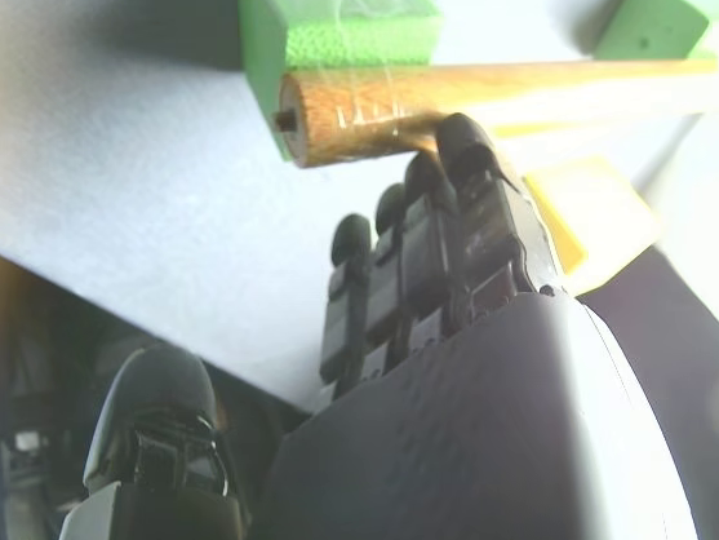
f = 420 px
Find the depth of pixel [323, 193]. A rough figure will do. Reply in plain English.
Looking through the camera, pixel [323, 193] is about 31 cm away.
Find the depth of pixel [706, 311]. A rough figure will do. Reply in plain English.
Looking through the camera, pixel [706, 311] is about 54 cm away.
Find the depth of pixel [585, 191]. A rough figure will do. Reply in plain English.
Looking through the camera, pixel [585, 191] is about 40 cm away.
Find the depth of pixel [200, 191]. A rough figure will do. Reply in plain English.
Looking through the camera, pixel [200, 191] is about 26 cm away.
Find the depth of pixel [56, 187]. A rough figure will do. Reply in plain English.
Looking through the camera, pixel [56, 187] is about 22 cm away.
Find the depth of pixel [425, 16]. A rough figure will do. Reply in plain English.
Looking through the camera, pixel [425, 16] is about 15 cm away.
